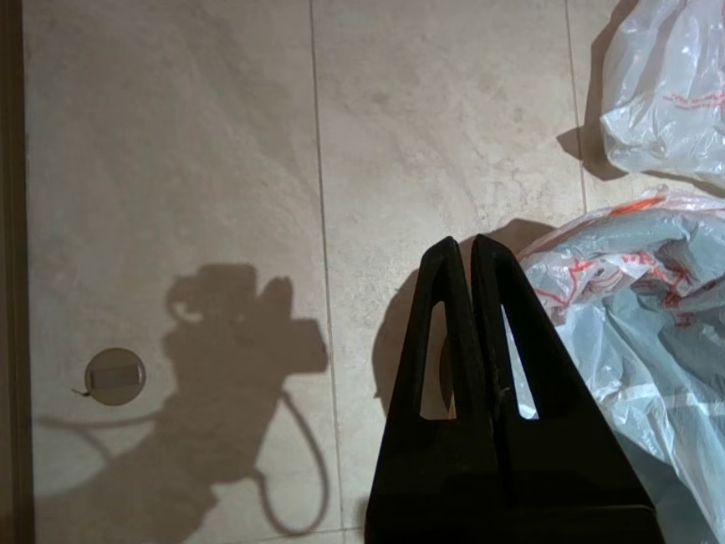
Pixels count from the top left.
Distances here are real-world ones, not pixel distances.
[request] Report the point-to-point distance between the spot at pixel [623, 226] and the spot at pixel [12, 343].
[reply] Between the spot at pixel [623, 226] and the spot at pixel [12, 343], the distance is 578 mm.
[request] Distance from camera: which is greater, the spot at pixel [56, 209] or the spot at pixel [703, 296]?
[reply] As for the spot at pixel [56, 209] and the spot at pixel [703, 296], the farther away is the spot at pixel [56, 209].
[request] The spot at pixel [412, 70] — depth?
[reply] The image puts the spot at pixel [412, 70] at a depth of 651 mm.
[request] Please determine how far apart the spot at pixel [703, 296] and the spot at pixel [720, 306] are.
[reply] The segment joining the spot at pixel [703, 296] and the spot at pixel [720, 306] has a length of 12 mm.
